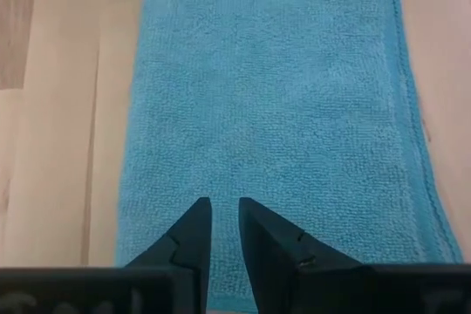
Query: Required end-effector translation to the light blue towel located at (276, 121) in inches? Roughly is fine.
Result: I'd say 1 inch to the right, 1 inch up and 2 inches forward.
